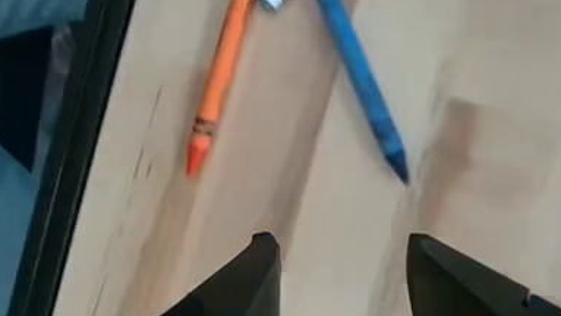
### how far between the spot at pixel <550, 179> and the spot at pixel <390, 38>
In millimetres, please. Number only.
80

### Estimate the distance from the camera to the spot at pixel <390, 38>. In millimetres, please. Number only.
184

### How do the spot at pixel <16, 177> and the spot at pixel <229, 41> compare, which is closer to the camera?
spot at pixel <229, 41>

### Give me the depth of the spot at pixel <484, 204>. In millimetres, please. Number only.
173

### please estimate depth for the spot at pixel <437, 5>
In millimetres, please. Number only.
181

